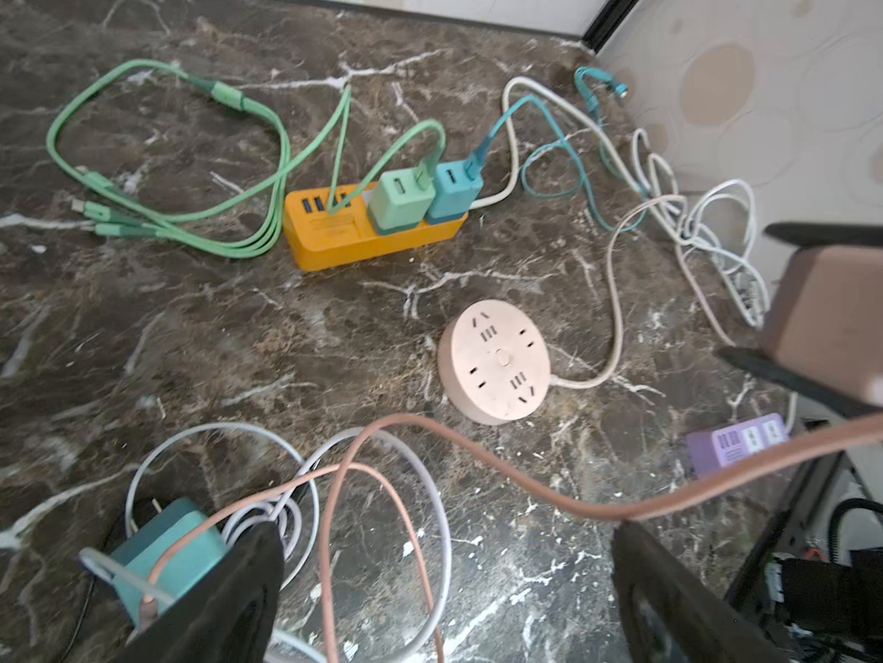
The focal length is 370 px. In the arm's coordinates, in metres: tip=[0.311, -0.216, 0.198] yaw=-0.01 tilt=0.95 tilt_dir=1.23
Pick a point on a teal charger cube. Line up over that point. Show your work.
Teal charger cube: at (193, 562)
Going straight down, the gripper lands at: (331, 521)
Error right in the picture ≈ -0.071 m
Error up in the picture ≈ -0.015 m
Picture right, in the arm's axes = (cos(yaw), sin(yaw)) = (cos(-0.01), sin(-0.01)) = (1.000, -0.010)
Picture up, in the arm's axes = (-sin(yaw), cos(yaw)) = (0.010, 1.000)
Move = error right × picture right + error up × picture up = -0.071 × (1.000, -0.010) + (-0.015) × (0.010, 1.000) = (-0.071, -0.014) m
Goal = tip + move = (0.311, -0.216) + (-0.071, -0.014) = (0.240, -0.230) m
Distance to move = √((-0.071)² + (-0.014)²) = 0.072 m
Already lined up (within 0.02 m)? 0.072 ≥ 0.02, so no
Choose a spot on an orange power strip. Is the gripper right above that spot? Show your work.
Orange power strip: at (325, 241)
Going straight down, the gripper lands at: (331, 521)
Error right in the picture ≈ -0.030 m
Error up in the picture ≈ 0.182 m
Picture right, in the arm's axes = (cos(yaw), sin(yaw)) = (cos(-0.01), sin(-0.01)) = (1.000, -0.010)
Picture up, in the arm's axes = (-sin(yaw), cos(yaw)) = (0.010, 1.000)
Move = error right × picture right + error up × picture up = -0.030 × (1.000, -0.010) + 0.182 × (0.010, 1.000) = (-0.028, 0.182) m
Goal = tip + move = (0.311, -0.216) + (-0.028, 0.182) = (0.283, -0.034) m
Distance to move = √((-0.028)² + 0.182²) = 0.184 m
Lined up (within 0.02 m)? 0.184 ≥ 0.02, so no
